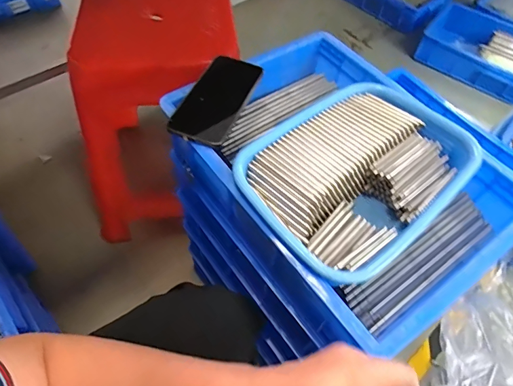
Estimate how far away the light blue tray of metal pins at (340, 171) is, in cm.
48.9
